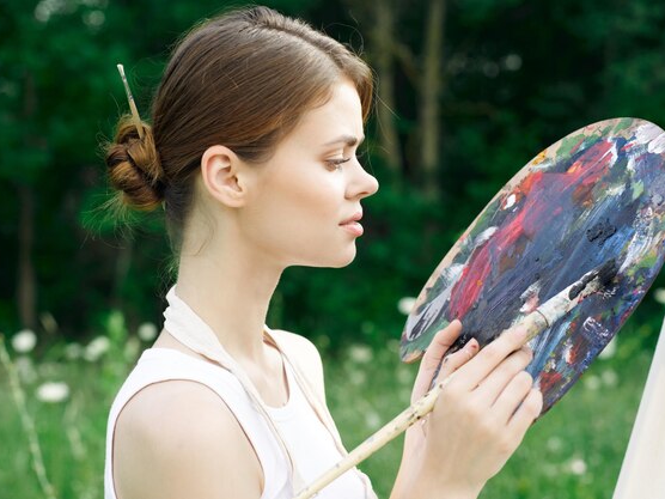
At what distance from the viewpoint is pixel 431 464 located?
1.27 metres

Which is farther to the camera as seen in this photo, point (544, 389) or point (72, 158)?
point (72, 158)

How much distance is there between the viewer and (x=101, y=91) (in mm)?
10686

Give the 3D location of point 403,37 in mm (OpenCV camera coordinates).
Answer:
(861, -2560, 12217)

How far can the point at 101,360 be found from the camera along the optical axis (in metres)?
7.74

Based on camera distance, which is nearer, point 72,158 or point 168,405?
point 168,405

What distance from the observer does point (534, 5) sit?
38.2ft

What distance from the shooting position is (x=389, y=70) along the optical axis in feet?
38.2

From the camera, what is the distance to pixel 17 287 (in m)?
12.5

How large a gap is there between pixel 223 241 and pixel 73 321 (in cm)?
1179

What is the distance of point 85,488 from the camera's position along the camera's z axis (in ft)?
11.0

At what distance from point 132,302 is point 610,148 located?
34.4 ft

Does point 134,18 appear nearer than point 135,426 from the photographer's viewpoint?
No

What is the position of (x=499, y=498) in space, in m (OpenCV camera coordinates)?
(0.56, 0.84, 3.39)

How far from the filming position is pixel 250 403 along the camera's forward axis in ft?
4.45

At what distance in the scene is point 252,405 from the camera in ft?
4.46

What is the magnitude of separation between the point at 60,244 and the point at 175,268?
1134 cm

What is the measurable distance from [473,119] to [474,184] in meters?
1.23

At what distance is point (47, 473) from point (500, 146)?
8321 mm

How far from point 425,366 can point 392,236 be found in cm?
947

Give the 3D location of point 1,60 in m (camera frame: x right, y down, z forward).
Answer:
(-3.57, -2.04, 10.96)
